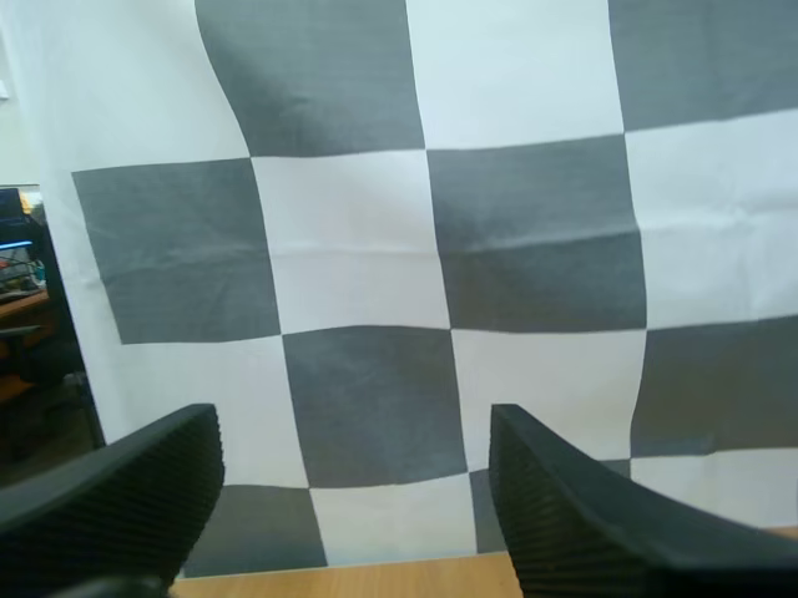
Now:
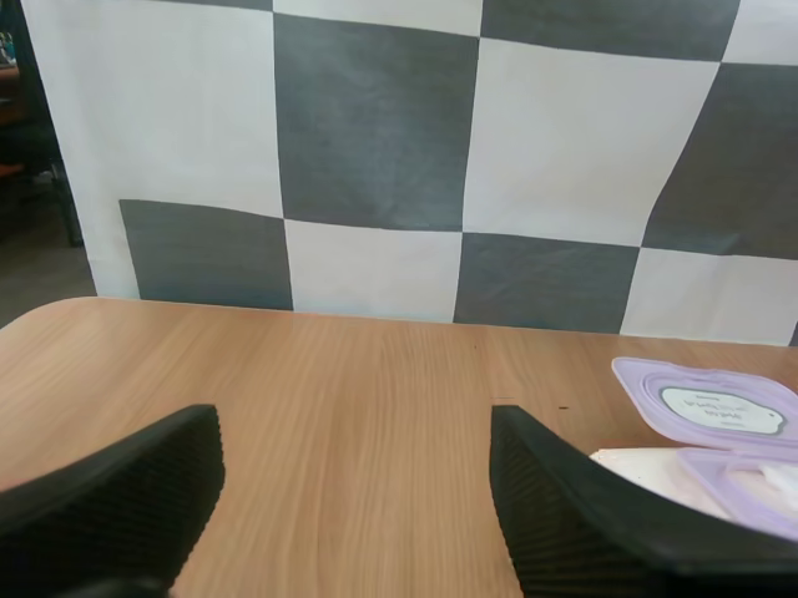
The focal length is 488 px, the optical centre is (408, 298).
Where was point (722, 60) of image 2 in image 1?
[647, 328]
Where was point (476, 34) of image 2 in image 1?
[448, 327]
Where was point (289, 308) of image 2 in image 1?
[324, 564]
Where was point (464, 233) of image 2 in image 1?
[470, 473]
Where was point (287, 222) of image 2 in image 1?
[312, 491]
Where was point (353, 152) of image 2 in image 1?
[362, 426]
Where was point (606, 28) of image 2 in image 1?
[549, 314]
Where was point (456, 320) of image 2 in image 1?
[480, 551]
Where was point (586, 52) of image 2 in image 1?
[539, 331]
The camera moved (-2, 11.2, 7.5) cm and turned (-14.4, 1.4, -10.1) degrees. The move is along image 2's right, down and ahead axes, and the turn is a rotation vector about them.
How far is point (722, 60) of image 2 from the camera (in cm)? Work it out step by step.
Same point in image 1: (647, 328)
Lens distortion: small
Corrected for the turn = (647, 328) rotated by (14.4, -1.4, 10.1) degrees = (636, 246)
Disparity in y = 246 - 60 = 186 px
Pixels from centre = 246 - 298 = -52 px
Depth = (focal length × move down - pixels from centre × move ahead) / disparity = (488 × 11.2 - (-52) × 7.5) / 186 = (5465.6 - (-390)) / 186 = 5855.6 / 186 = 31.5 cm
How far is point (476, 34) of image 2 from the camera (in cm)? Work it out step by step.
Same point in image 1: (448, 327)
Lens distortion: small
Corrected for the turn = (448, 327) rotated by (14.4, -1.4, 10.1) degrees = (442, 210)
Disparity in y = 210 - 34 = 176 px
Pixels from centre = 210 - 298 = -88 px
Depth = (focal length × move down - pixels from centre × move ahead) / disparity = (488 × 11.2 - (-88) × 7.5) / 176 = (5465.6 - (-660)) / 176 = 6125.6 / 176 = 34.8 cm
